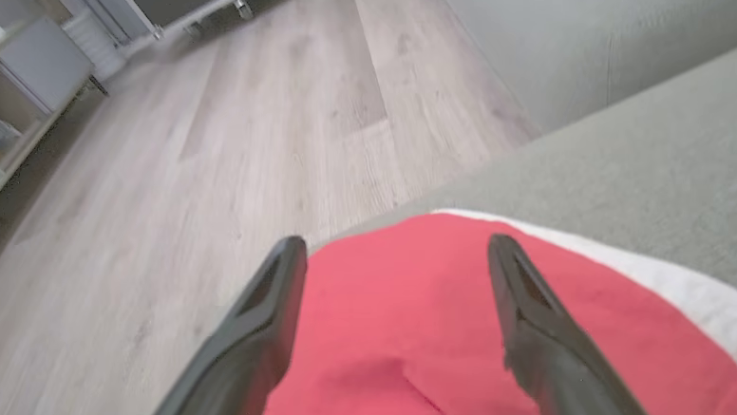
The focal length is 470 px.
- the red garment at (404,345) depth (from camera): 16 centimeters
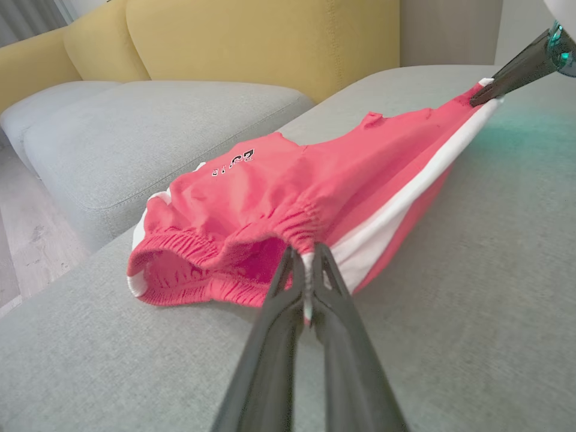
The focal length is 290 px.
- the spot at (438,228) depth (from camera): 21 centimeters
